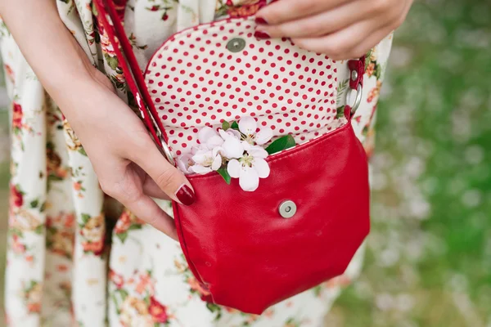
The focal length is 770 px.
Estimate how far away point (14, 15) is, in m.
0.601
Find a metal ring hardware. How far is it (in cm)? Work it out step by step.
Location: (356, 100)
Endpoints: (352, 114), (358, 84)
Size in the image = sqrt((358 - 352)**2 + (114 - 84)**2) = 31 px
True size ~ 2.5 cm
Distance from the camera = focal length * true size / size in the image = 770 * 2.5 / 31 = 62.1 cm
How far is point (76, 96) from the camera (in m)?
0.594
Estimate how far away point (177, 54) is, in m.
0.581
